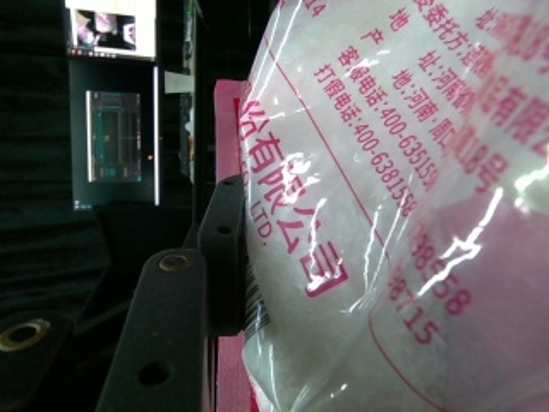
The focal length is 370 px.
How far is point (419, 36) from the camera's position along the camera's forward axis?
0.094 metres

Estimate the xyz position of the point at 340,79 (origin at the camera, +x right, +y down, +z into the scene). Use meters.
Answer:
(0.017, -0.033, 0.098)

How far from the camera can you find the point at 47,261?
6.809ft

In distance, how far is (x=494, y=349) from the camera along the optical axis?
2.61 inches

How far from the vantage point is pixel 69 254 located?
6.852 feet

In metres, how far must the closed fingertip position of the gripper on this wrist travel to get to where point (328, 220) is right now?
0.025

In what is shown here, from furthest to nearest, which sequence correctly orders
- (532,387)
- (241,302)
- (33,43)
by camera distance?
(33,43) → (241,302) → (532,387)

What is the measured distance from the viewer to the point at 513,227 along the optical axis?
0.068 meters

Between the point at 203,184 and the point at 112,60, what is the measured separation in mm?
804

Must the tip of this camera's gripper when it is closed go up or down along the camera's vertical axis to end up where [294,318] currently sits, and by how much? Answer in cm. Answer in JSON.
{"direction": "down", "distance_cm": 2.3}

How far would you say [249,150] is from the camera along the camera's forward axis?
0.342 feet

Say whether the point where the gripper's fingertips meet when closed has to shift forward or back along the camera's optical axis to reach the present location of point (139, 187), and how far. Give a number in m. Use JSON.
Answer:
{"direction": "forward", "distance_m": 1.626}

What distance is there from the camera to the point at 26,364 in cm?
5.3

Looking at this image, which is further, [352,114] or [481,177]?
[352,114]

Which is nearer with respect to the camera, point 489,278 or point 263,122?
point 489,278

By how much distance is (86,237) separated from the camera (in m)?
2.089

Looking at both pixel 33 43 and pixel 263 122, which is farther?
pixel 33 43

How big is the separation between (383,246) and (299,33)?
6.7cm

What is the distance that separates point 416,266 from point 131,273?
1938 mm

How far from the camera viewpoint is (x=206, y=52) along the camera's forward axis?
1.154 m

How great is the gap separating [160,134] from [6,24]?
1017 millimetres

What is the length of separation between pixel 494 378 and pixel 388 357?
0.019 meters

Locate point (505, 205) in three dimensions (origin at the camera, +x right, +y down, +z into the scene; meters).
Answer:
(0.043, 0.000, 0.069)

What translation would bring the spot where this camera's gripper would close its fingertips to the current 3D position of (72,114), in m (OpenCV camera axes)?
(-0.907, -0.410, 1.551)

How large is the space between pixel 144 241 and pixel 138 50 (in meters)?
0.858

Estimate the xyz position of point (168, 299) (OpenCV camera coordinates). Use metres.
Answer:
(-0.018, 0.016, 0.065)

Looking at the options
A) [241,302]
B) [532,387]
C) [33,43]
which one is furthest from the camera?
[33,43]
